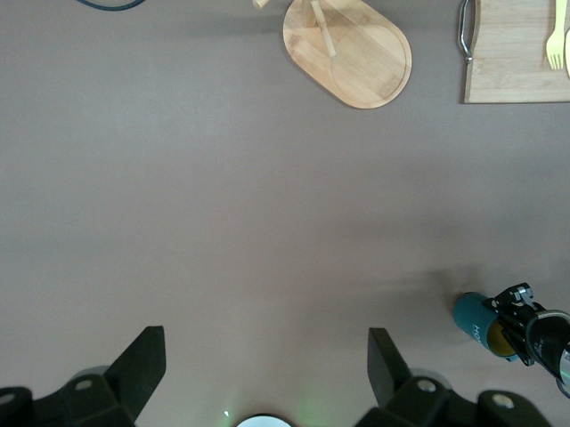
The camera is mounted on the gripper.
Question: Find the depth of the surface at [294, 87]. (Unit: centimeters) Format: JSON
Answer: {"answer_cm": 56.6}

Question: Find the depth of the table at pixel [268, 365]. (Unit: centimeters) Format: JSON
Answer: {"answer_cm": 68.4}

